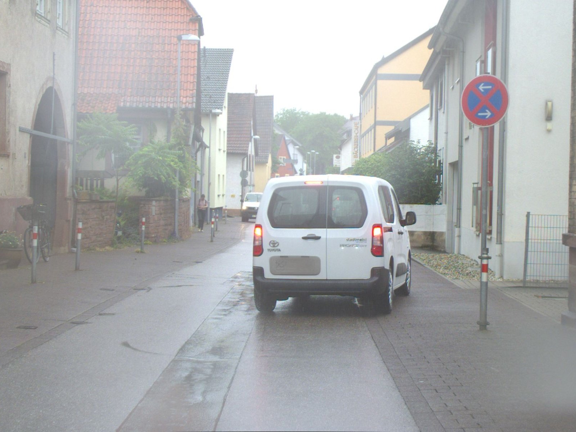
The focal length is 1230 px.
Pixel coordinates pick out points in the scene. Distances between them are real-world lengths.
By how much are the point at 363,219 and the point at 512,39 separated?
36.0 feet

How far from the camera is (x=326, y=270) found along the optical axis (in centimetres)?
1537

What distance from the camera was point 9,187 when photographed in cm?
2242

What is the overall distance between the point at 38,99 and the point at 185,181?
13245 millimetres

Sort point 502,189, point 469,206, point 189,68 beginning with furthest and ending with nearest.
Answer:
point 189,68 → point 469,206 → point 502,189

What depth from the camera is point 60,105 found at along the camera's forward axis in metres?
28.7

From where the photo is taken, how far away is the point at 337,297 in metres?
15.4

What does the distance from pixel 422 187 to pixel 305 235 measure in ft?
80.7

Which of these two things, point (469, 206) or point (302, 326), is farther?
point (469, 206)

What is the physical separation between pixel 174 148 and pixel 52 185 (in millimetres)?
4656

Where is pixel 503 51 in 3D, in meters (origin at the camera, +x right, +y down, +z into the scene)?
(4.40, -3.33, 25.17)

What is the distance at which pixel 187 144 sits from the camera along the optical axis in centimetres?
3827

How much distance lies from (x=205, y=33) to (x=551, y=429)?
34.5 meters

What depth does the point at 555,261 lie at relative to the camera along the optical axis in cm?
2302

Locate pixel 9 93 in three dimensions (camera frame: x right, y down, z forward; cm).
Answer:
(-524, -229, 2316)

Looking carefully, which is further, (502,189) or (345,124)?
(502,189)

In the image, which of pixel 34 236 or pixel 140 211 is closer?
pixel 34 236

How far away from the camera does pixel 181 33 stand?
41.6 m

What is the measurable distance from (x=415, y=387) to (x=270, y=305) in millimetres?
5513

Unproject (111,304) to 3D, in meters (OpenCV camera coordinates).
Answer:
(-2.36, 1.18, 16.49)

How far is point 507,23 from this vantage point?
26202mm

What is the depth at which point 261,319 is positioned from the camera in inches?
603

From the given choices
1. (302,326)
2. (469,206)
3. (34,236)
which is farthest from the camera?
(469,206)
